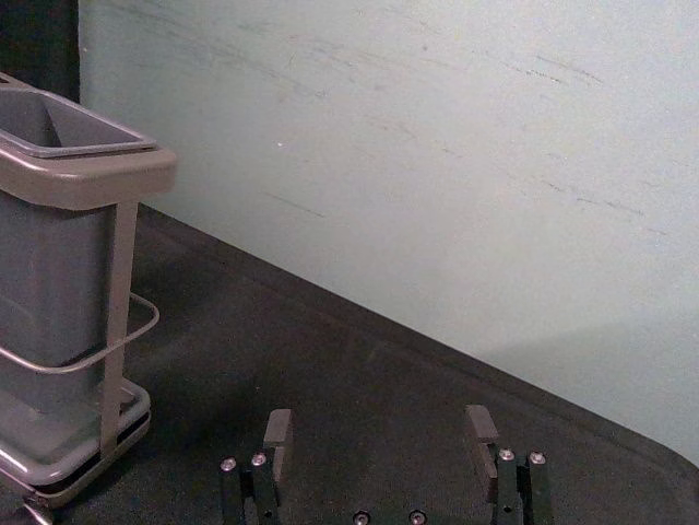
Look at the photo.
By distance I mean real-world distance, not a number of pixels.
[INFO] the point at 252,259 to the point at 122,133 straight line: 10.9 inches.
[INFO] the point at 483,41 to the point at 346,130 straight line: 9.1 inches.
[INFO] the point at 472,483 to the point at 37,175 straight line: 11.5 inches.
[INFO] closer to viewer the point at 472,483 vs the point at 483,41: The point at 472,483.
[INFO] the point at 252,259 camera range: 17.5 inches.
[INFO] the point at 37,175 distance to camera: 4.9 inches.
